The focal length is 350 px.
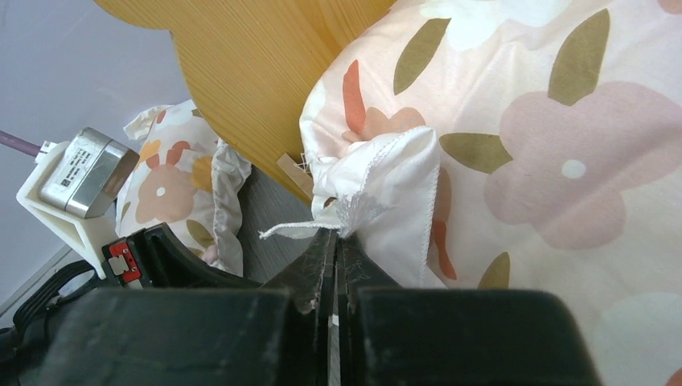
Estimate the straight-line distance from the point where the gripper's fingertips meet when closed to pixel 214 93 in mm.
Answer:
99

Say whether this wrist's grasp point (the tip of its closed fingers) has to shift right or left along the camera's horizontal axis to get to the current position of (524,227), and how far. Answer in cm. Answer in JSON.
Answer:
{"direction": "right", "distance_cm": 6.9}

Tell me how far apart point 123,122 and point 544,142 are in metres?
0.50

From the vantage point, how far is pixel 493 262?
0.450ft

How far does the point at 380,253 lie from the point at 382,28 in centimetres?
11.5

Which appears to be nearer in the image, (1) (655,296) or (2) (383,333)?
(2) (383,333)

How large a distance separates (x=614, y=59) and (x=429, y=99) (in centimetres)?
6.0

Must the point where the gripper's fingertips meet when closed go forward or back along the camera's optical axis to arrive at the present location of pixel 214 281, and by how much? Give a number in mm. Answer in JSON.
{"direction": "forward", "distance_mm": 53}

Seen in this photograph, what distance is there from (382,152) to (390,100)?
41 mm

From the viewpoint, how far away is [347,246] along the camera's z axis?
114 millimetres

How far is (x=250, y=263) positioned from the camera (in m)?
0.34

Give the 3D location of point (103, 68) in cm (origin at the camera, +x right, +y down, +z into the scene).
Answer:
(-28.2, -14.7, 40.4)

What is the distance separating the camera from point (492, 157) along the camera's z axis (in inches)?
5.01

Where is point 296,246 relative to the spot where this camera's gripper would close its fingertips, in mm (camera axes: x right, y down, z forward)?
(-40, 32, 173)

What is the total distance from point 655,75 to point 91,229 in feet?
0.78

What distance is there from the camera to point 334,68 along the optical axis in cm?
18.2

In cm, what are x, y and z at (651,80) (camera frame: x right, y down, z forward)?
(9.0, -3.3, 10.1)

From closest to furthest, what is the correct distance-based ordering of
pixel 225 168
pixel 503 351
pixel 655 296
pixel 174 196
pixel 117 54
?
1. pixel 503 351
2. pixel 655 296
3. pixel 174 196
4. pixel 225 168
5. pixel 117 54

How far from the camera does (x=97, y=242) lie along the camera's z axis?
0.17m

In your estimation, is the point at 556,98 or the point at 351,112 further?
the point at 351,112

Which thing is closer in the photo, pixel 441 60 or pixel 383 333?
pixel 383 333

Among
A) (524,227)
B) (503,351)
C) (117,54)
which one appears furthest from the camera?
(117,54)

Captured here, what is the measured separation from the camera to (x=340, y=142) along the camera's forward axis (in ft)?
0.57

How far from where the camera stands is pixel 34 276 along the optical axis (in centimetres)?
53.0

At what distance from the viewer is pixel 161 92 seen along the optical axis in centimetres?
45.3

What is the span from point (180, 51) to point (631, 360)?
21.1 cm

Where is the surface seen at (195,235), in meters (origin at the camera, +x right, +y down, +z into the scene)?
(-0.132, 0.037, 0.310)
